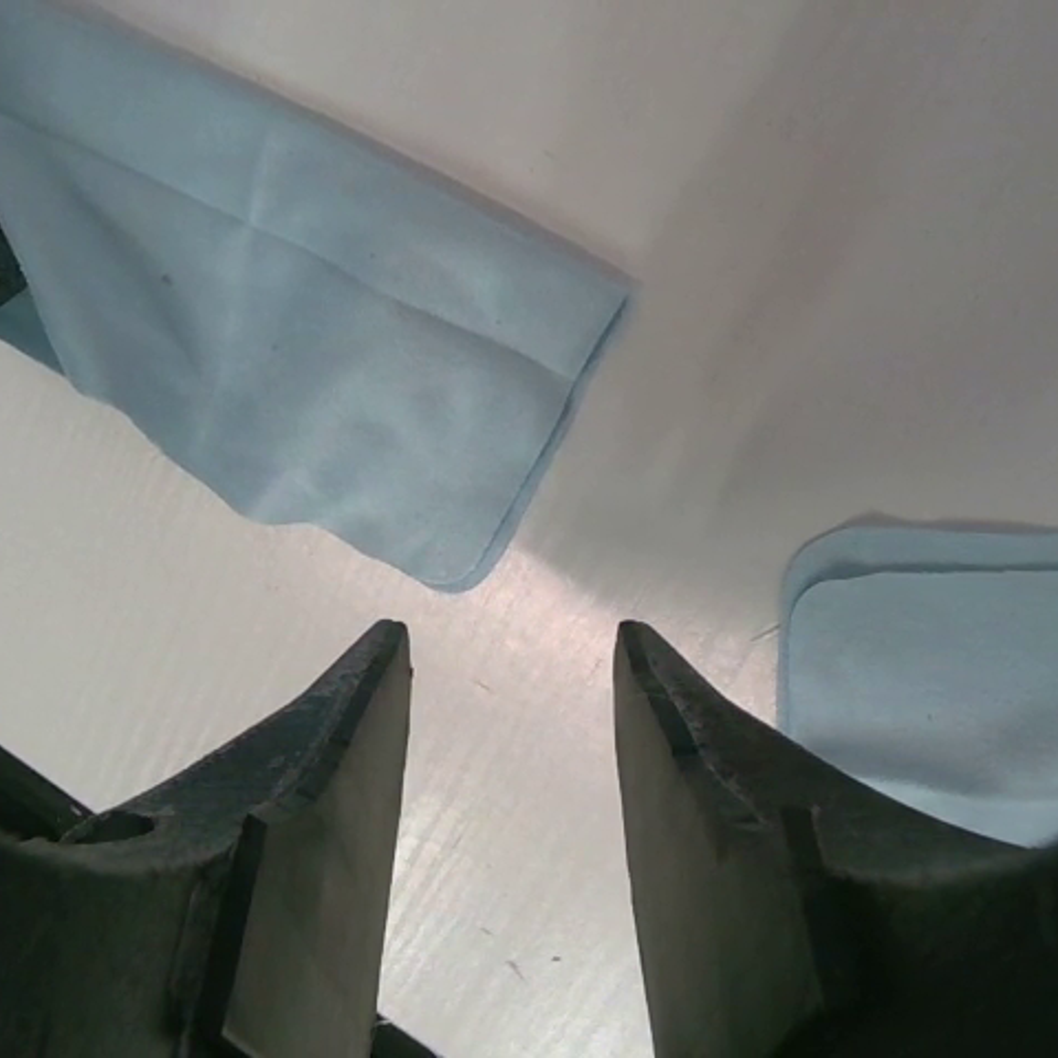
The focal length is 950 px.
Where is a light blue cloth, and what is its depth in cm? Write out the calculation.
Pixel: (329, 325)
Endpoints: (147, 432), (304, 113)
Apparent size = √((304 − 147)² + (432 − 113)²) = 356 px
Physical size ≈ 7.0 cm
Depth = focal length × physical size ÷ apparent size = 950 × 7.0 ÷ 356 = 18.7 cm
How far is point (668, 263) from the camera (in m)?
0.153
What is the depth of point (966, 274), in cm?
14.1
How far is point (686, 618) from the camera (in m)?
0.169
